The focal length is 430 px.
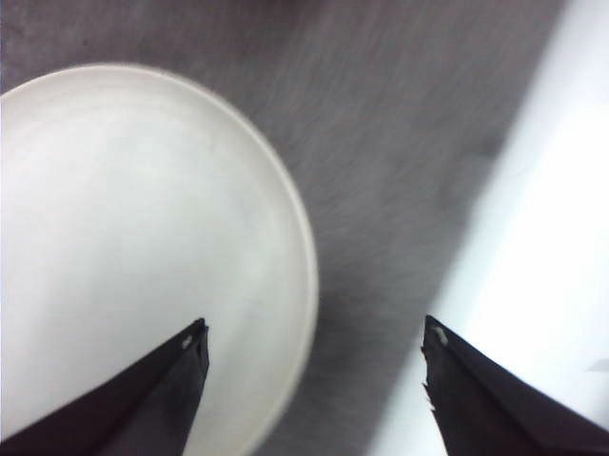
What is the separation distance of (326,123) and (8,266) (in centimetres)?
17.9

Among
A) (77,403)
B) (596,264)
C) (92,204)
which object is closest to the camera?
(77,403)

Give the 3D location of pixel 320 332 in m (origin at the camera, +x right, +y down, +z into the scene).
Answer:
(0.002, 0.050, 0.205)

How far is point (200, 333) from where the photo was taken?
11.4cm

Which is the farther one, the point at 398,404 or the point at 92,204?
the point at 92,204

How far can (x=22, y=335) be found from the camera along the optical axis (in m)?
0.222

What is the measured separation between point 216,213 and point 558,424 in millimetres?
170

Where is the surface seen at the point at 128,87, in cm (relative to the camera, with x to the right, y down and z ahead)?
(-9.3, -7.0, 21.6)

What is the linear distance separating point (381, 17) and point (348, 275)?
124 millimetres

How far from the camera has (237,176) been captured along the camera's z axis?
213 mm

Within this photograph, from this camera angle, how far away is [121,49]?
22.3 centimetres

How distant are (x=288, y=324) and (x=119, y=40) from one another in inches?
6.64

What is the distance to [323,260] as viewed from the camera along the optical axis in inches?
8.13

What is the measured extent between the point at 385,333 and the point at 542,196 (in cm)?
9.5

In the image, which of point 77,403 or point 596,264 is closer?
point 77,403

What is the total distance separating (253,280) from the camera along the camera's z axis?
20.8cm

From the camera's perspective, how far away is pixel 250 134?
21.1cm

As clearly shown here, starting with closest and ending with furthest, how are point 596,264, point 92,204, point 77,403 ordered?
point 77,403 → point 596,264 → point 92,204

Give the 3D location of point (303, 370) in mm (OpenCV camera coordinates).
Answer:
(-7, 68, 205)

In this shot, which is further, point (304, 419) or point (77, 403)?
point (304, 419)

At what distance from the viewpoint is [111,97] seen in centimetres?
21.4

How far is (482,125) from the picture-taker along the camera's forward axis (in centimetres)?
20.0
